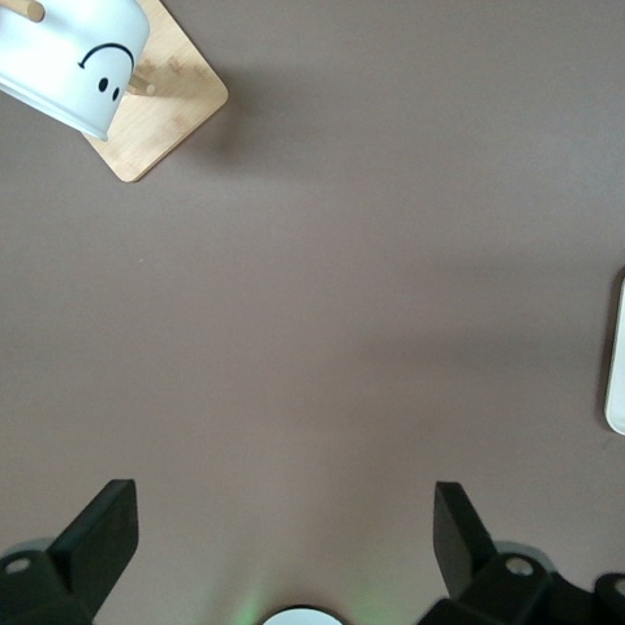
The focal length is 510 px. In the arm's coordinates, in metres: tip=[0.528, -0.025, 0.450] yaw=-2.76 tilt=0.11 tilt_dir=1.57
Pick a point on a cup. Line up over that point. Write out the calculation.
Cup: at (67, 64)
Going straight down, the gripper lands at: (324, 299)
Offset right in the image ≈ -0.141 m
Offset up in the image ≈ 0.187 m
Image right, in the arm's axes = (cos(yaw), sin(yaw)) = (cos(-2.76), sin(-2.76)) = (-0.928, -0.372)
Image up, in the arm's axes = (-sin(yaw), cos(yaw)) = (0.372, -0.928)
Move = offset right × image right + offset up × image up = -0.141 × (-0.928, -0.372) + 0.187 × (0.372, -0.928) = (0.200, -0.121) m
Goal = tip + move = (0.528, -0.025) + (0.200, -0.121) = (0.728, -0.146) m
Distance to move = √(0.200² + (-0.121)²) = 0.234 m
Lined up before the move (within 0.02 m)? 0.234 ≥ 0.02, so no
